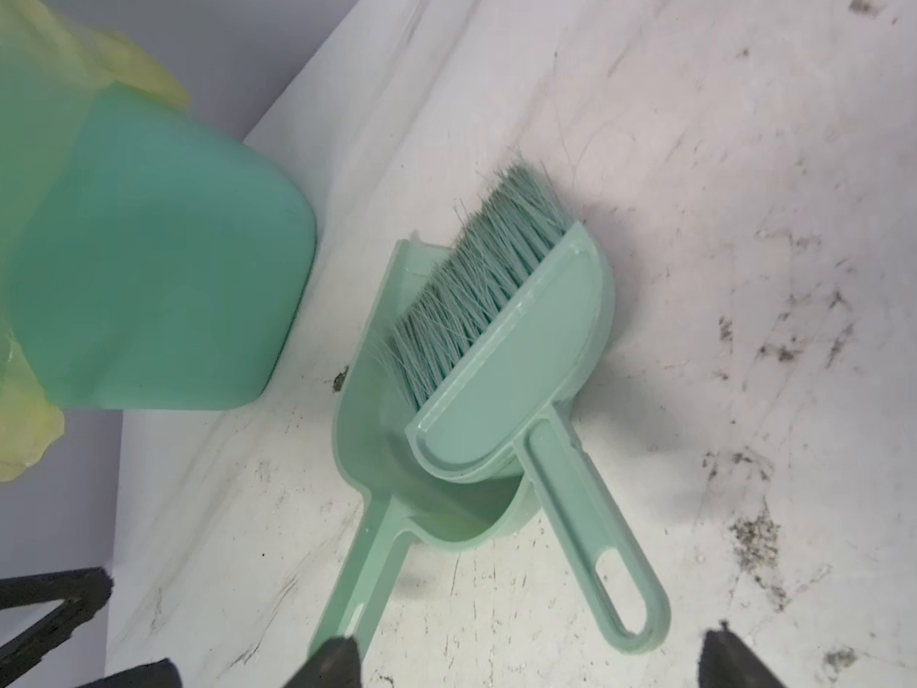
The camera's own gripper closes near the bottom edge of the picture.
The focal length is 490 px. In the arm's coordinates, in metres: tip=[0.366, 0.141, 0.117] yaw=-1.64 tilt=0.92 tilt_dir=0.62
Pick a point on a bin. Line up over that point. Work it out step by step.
Bin: at (161, 276)
Where the gripper would land: (650, 602)
Offset right in the image ≈ -0.280 m
Offset up in the image ≈ 0.147 m
Image right, in the arm's axes = (cos(yaw), sin(yaw)) = (cos(-1.64), sin(-1.64)) = (-0.069, -0.998)
Image up, in the arm's axes = (-sin(yaw), cos(yaw)) = (0.998, -0.069)
Move = offset right × image right + offset up × image up = -0.280 × (-0.069, -0.998) + 0.147 × (0.998, -0.069) = (0.166, 0.269) m
Goal = tip + move = (0.366, 0.141) + (0.166, 0.269) = (0.532, 0.410) m
Length of the move = √(0.166² + 0.269²) = 0.316 m
Lined up already (within 0.02 m)? 0.316 ≥ 0.02, so no
